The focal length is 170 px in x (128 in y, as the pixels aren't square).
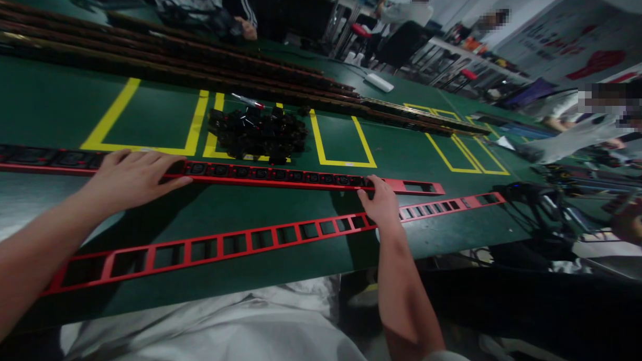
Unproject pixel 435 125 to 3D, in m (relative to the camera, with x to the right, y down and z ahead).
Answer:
(0.497, -0.318, 0.767)

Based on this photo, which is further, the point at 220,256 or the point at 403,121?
the point at 403,121

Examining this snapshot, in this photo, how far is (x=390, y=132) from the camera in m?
0.687

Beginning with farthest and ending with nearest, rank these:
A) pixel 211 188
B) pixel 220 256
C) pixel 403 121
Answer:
1. pixel 403 121
2. pixel 211 188
3. pixel 220 256

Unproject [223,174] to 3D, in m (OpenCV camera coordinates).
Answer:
(-0.191, -0.017, 0.313)

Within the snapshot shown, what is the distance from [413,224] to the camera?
460mm

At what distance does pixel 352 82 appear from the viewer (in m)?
0.818

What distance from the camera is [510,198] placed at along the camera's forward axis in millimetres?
633

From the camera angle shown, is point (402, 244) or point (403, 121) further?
point (403, 121)

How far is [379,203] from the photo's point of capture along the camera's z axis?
367 millimetres

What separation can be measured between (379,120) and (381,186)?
44.6cm

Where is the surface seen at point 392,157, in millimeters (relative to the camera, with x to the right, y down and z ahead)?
(242, -103, 591)

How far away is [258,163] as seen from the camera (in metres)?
0.388

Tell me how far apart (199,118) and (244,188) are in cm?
27.6

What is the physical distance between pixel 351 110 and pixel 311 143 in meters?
0.274

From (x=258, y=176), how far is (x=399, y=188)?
0.364 m

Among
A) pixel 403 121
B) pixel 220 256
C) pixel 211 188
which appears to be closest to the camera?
pixel 220 256

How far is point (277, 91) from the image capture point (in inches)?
20.25

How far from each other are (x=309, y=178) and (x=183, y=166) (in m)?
0.246

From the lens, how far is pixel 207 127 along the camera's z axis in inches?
15.15

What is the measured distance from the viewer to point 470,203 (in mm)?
552

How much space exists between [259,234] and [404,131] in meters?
0.748
